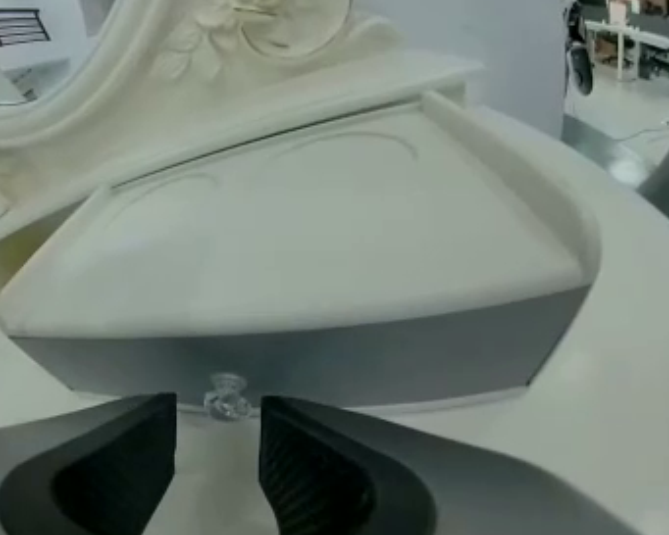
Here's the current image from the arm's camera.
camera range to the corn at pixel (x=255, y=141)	not in the image
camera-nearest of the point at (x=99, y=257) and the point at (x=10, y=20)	the point at (x=99, y=257)
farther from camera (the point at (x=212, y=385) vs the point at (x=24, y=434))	the point at (x=212, y=385)
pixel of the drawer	(x=305, y=338)
